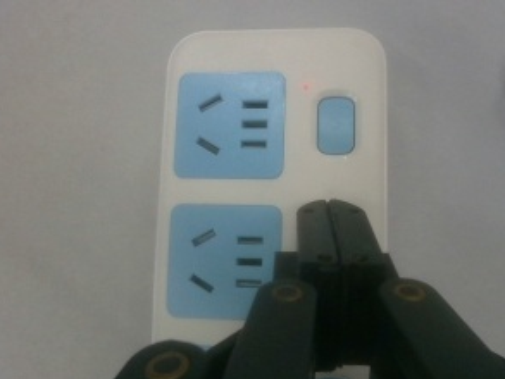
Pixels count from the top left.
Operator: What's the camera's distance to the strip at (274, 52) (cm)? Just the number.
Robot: 11.9
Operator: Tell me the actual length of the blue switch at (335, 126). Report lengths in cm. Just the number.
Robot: 1.8
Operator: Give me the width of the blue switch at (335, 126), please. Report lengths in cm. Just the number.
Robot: 1.1
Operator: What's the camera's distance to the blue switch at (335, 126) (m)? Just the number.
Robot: 0.115
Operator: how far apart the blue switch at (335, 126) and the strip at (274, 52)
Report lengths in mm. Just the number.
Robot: 31
